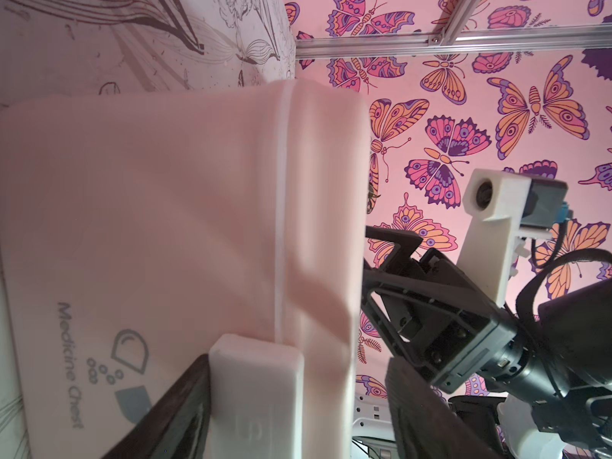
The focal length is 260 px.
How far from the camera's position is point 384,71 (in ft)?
2.356

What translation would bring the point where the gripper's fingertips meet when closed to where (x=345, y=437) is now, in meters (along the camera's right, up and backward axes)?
(0.016, -0.025, -0.003)

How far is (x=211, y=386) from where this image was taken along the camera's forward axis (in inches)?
3.46

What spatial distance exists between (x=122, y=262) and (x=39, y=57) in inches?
4.31

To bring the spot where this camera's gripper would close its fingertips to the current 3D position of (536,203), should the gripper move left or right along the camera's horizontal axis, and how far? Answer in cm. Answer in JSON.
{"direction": "right", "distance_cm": 14.9}

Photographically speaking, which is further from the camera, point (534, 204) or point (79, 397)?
point (534, 204)

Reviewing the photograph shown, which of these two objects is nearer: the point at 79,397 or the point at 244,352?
the point at 244,352

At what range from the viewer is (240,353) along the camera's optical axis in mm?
85

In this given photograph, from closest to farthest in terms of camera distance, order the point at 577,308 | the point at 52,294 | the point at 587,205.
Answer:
1. the point at 52,294
2. the point at 577,308
3. the point at 587,205

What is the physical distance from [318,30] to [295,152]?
76.2 centimetres

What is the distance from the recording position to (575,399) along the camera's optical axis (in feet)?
0.672

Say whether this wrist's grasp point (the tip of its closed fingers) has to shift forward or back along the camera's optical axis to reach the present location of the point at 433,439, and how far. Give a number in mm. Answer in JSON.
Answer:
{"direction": "back", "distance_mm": 30}

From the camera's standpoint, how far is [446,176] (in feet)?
2.322

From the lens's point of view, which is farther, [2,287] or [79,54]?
[79,54]

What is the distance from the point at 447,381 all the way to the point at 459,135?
707 mm

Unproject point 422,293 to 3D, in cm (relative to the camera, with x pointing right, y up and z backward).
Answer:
(7.1, -3.6, -15.7)

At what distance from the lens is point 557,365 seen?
0.197 m

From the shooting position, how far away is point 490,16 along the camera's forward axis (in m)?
0.605

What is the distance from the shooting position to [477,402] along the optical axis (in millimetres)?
411

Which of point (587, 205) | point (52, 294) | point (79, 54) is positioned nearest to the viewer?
point (52, 294)

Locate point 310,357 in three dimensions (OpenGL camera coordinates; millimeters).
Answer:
(1, -43, -94)

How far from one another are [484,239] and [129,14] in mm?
286

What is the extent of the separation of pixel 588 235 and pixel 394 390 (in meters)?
0.901

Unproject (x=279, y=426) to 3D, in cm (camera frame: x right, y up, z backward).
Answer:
(-0.9, -6.1, -8.6)

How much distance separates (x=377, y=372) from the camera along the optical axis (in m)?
0.754

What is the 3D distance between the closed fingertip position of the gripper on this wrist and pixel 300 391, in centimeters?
1.0
